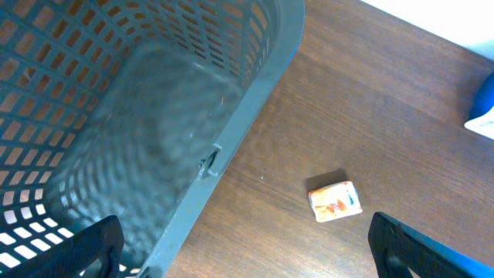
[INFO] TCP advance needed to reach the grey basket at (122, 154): 31.1 cm
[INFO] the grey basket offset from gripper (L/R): Left: 22.1 cm
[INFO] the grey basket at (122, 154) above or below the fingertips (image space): Above
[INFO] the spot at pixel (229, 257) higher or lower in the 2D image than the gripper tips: Lower
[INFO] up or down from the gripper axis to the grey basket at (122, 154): Down
